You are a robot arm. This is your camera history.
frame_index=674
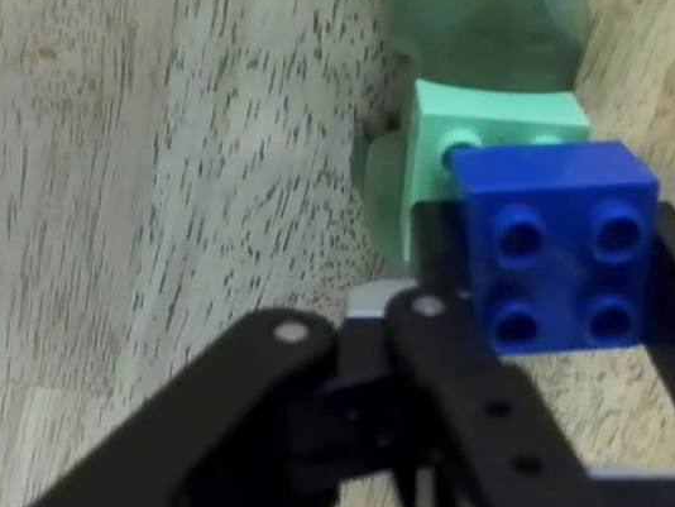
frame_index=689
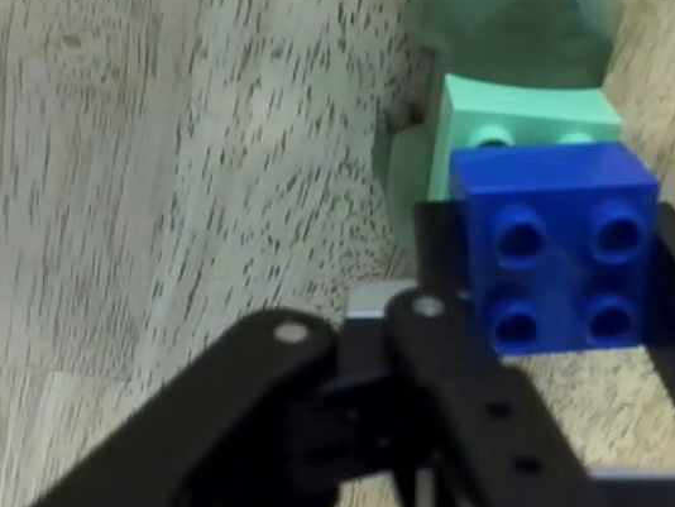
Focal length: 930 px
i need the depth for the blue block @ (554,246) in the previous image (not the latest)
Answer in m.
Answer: 0.148
